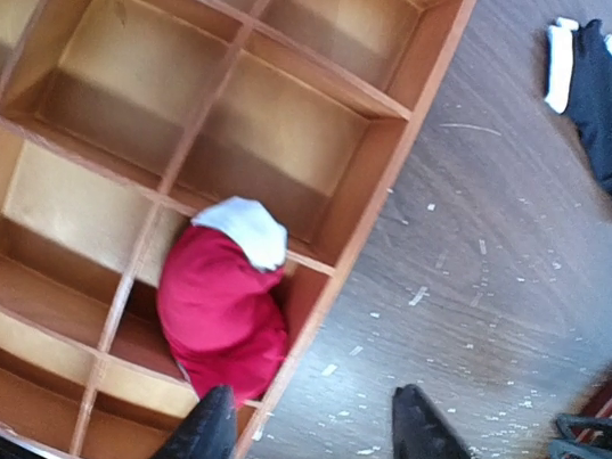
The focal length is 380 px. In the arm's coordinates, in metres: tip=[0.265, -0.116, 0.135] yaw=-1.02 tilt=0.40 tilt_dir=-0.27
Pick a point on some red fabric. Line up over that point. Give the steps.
Red fabric: at (222, 321)
Going straight down, the gripper lands at: (262, 296)
Offset right in the picture ≈ -0.019 m
Offset up in the picture ≈ -0.012 m
Picture right, in the arm's axes = (cos(yaw), sin(yaw)) = (cos(-1.02), sin(-1.02)) = (0.523, -0.852)
Picture up, in the arm's axes = (-sin(yaw), cos(yaw)) = (0.852, 0.523)
Move = offset right × picture right + offset up × picture up = -0.019 × (0.523, -0.852) + (-0.012) × (0.852, 0.523) = (-0.020, 0.010) m
New position = tip + move = (0.265, -0.116) + (-0.020, 0.010) = (0.245, -0.106) m
Length of the move = √((-0.020)² + 0.010²) = 0.022 m
Lined up to begin with (within 0.02 m)? 0.022 ≥ 0.02, so no
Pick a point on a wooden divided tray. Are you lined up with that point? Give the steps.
Wooden divided tray: at (133, 73)
Going straight down, the gripper lands at: (262, 296)
Offset right in the picture ≈ -0.060 m
Offset up in the picture ≈ 0.107 m
Picture right, in the arm's axes = (cos(yaw), sin(yaw)) = (cos(-1.02), sin(-1.02)) = (0.523, -0.852)
Picture up, in the arm's axes = (-sin(yaw), cos(yaw)) = (0.852, 0.523)
Move = offset right × picture right + offset up × picture up = -0.060 × (0.523, -0.852) + 0.107 × (0.852, 0.523) = (0.060, 0.107) m
New position = tip + move = (0.265, -0.116) + (0.060, 0.107) = (0.325, -0.009) m
Length of the move = √(0.060² + 0.107²) = 0.123 m
Lined up (within 0.02 m)? 0.123 ≥ 0.02, so no
